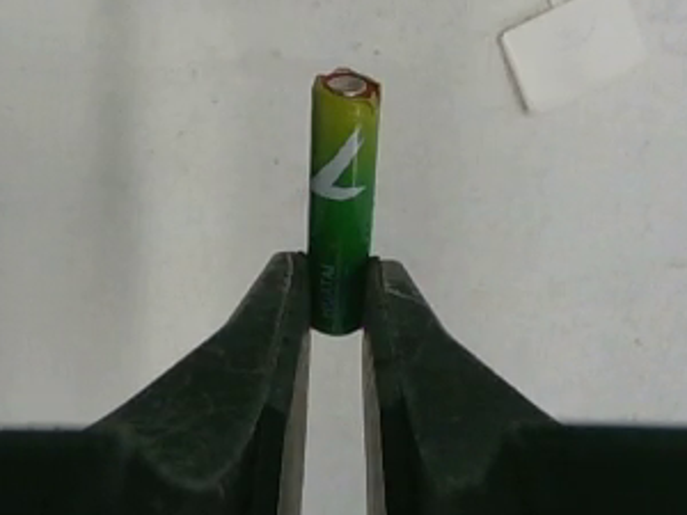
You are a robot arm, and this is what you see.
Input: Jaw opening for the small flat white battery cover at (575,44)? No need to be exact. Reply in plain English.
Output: Probably around 3 cm.
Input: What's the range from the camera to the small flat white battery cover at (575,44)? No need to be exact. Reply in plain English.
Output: About 32 cm.
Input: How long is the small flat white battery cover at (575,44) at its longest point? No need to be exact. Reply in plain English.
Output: Estimated 5 cm.
